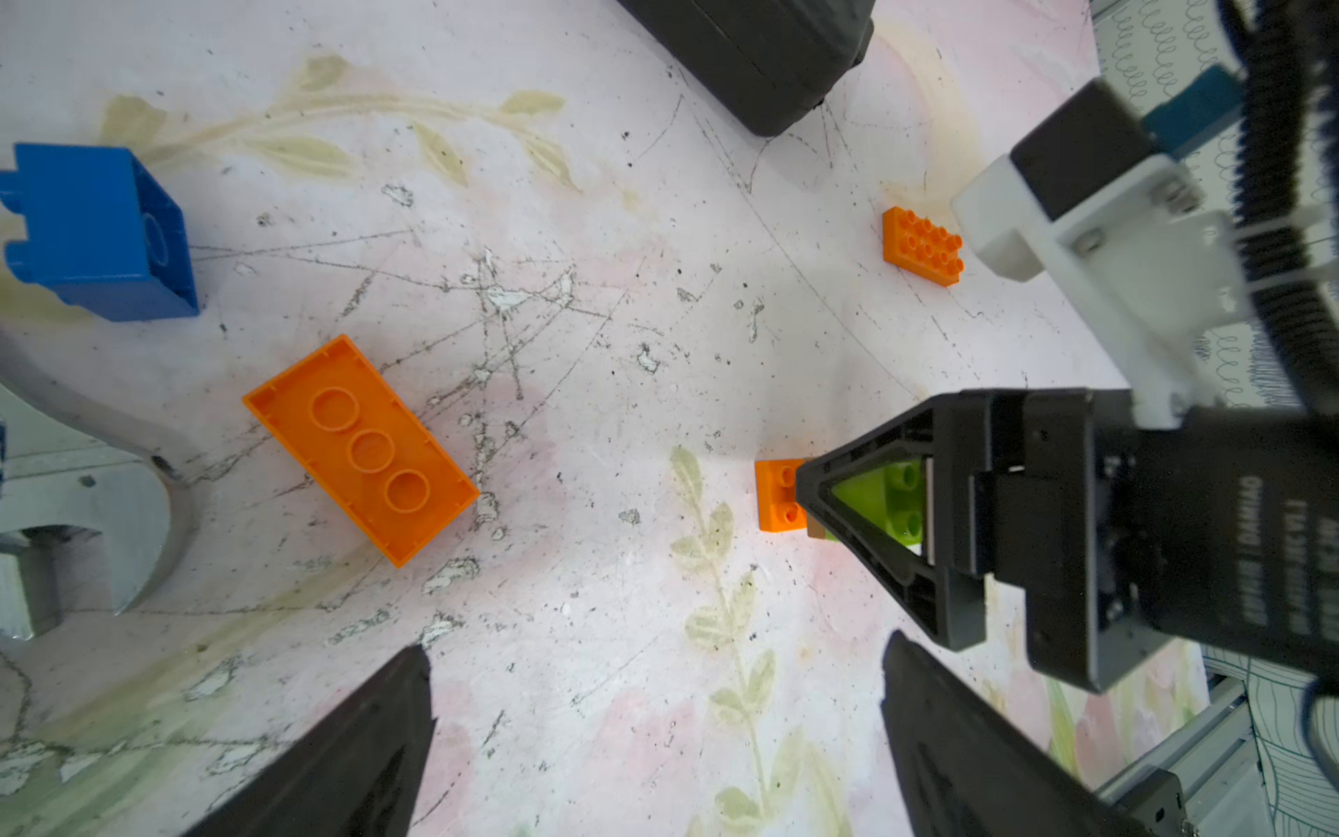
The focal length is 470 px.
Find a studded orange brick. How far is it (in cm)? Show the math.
Pixel: (925, 245)
Edges: (909, 271), (932, 223)
Size in pixels = sqrt((932 - 909)**2 + (271 - 223)**2) = 53 px
True size ~ 3.3 cm
Distance = focal length * true size / size in pixels = 470 * 3.3 / 53 = 29.3 cm
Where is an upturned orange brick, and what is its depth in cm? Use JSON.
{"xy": [362, 448], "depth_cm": 14.5}
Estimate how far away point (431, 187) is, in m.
0.177
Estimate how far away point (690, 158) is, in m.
0.236
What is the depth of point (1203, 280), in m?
0.122
